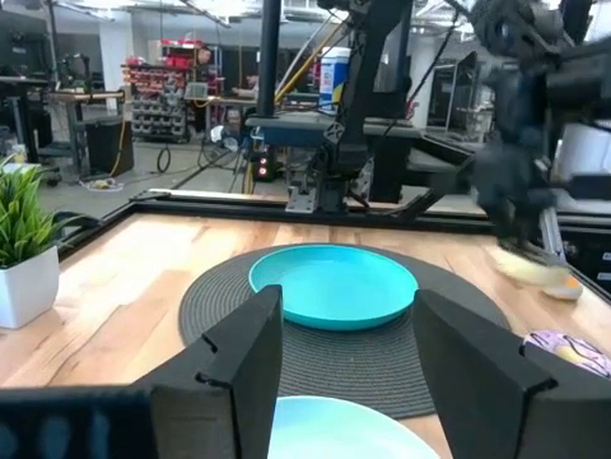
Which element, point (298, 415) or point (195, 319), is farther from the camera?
point (195, 319)

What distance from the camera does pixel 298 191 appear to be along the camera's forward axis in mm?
871

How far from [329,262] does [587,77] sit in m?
0.398

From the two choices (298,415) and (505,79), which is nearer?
(298,415)

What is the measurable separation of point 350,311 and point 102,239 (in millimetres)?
455

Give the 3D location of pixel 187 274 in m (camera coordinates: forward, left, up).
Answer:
(0.584, 0.165, -0.064)

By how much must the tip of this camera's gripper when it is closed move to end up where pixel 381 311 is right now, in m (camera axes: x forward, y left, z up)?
(0.384, -0.078, -0.079)

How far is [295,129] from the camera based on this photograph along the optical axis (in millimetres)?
1199

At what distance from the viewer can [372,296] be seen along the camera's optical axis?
53.6 centimetres

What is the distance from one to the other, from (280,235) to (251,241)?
0.061 m

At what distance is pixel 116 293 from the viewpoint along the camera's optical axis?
51.8 cm

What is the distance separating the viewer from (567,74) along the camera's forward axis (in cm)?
38.4

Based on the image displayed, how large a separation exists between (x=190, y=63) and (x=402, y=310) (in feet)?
15.865

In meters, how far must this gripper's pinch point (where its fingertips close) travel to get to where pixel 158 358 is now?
0.341

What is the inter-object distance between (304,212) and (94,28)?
4.981 metres

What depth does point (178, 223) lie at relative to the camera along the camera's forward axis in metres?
0.792

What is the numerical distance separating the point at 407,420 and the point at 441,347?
29.2 cm

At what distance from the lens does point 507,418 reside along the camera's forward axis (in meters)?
0.066

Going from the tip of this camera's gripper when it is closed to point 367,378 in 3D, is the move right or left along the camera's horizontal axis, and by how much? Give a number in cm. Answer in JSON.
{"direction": "right", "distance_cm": 4.6}

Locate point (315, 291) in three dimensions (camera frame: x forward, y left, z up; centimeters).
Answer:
(54.8, -1.3, -8.2)

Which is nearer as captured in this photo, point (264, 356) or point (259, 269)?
point (264, 356)

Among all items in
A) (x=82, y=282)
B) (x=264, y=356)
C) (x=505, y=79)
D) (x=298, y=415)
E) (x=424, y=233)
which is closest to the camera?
(x=264, y=356)

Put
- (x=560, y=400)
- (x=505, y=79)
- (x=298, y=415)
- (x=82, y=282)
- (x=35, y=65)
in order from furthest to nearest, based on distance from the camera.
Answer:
(x=35, y=65) → (x=82, y=282) → (x=505, y=79) → (x=298, y=415) → (x=560, y=400)

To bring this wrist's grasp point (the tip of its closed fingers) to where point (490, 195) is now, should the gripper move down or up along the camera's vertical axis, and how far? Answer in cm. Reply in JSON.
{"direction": "up", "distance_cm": 5.8}

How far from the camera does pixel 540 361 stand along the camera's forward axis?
68 mm

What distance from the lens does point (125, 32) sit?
4.700 metres

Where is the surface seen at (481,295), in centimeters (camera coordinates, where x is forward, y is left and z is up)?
(56.4, -24.5, -9.1)
